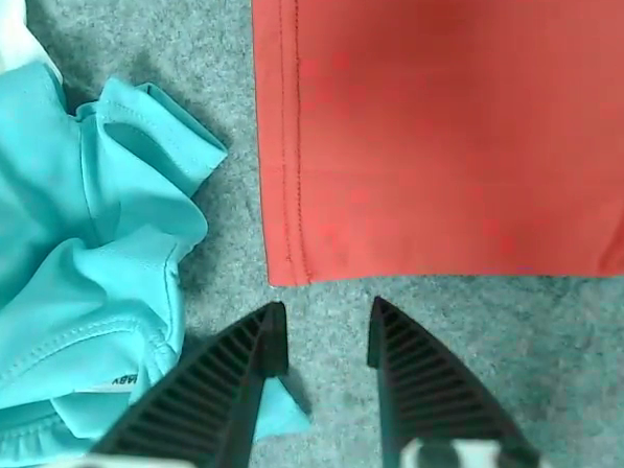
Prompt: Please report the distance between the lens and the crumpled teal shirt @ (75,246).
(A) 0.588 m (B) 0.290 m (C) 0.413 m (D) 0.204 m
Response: (D) 0.204 m

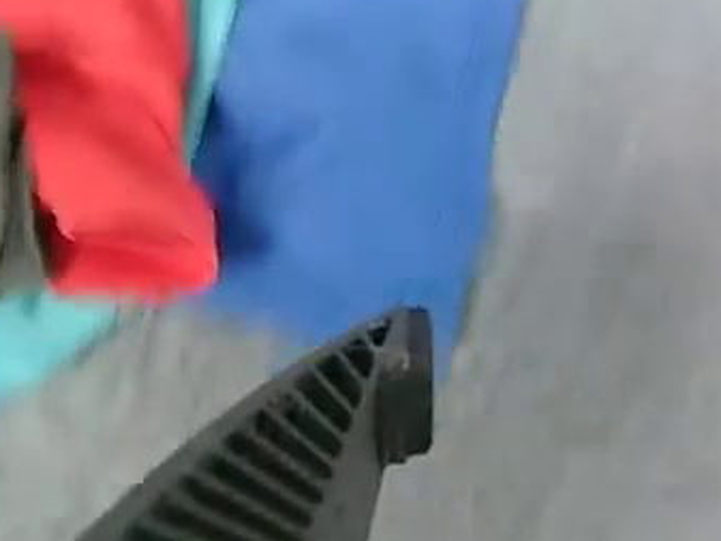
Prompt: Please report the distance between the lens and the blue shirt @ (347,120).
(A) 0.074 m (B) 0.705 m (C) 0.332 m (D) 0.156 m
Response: (C) 0.332 m

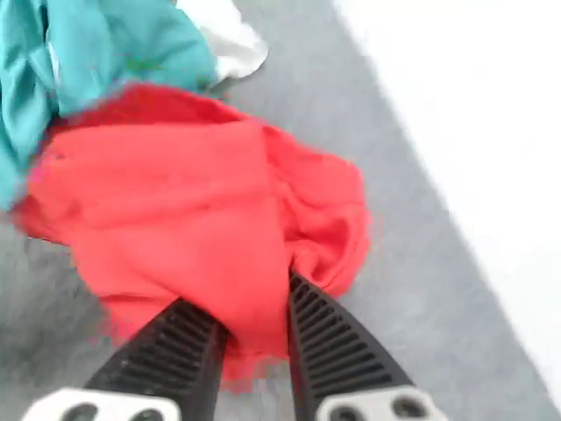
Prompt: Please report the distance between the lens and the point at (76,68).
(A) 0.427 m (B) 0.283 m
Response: (B) 0.283 m

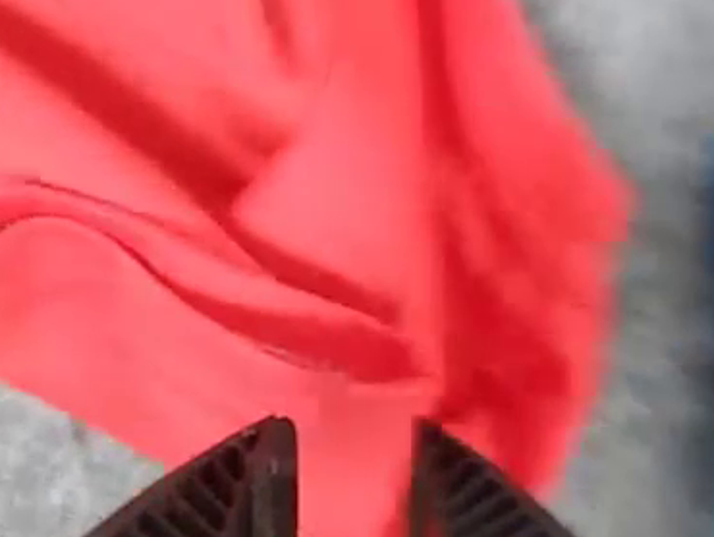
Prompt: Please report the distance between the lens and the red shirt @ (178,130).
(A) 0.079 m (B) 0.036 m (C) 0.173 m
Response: (C) 0.173 m

